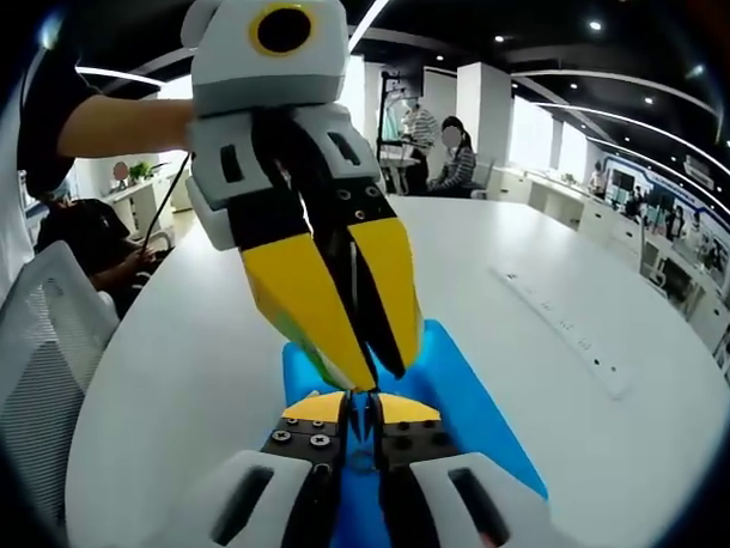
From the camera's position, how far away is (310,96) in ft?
0.337

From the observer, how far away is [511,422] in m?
0.157

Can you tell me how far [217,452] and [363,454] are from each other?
0.109 m

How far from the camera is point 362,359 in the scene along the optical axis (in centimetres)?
6.7

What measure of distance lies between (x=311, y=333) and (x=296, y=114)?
0.338ft

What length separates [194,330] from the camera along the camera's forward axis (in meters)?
0.234

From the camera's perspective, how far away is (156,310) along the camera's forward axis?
0.829 ft

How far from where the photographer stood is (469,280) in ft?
1.142

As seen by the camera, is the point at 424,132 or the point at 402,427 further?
the point at 424,132

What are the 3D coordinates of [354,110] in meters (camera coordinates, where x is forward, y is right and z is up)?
(3.474, -0.158, 2.644)

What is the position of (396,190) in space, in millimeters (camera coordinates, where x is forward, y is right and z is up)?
(2282, 298, 784)

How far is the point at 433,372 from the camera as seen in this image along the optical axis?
0.189 meters

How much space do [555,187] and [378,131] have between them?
2.328 metres

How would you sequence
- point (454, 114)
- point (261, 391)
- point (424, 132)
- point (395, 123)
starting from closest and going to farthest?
1. point (261, 391)
2. point (395, 123)
3. point (424, 132)
4. point (454, 114)

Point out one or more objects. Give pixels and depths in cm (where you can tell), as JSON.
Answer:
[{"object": "tweezers", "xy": [357, 421]}, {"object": "container", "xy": [468, 394], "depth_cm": 14.7}]

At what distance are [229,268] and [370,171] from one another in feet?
1.091

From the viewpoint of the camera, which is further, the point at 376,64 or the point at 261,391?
the point at 376,64

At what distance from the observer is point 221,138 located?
3.24 inches
